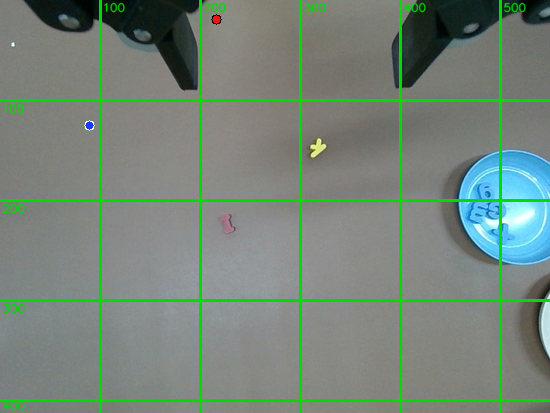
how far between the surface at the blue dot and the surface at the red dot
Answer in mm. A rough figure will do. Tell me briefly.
Roughly 316mm.
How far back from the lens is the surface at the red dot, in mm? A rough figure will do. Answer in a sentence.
Its depth is about 646mm.
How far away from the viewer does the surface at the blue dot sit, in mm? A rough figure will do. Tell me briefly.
Around 617mm.
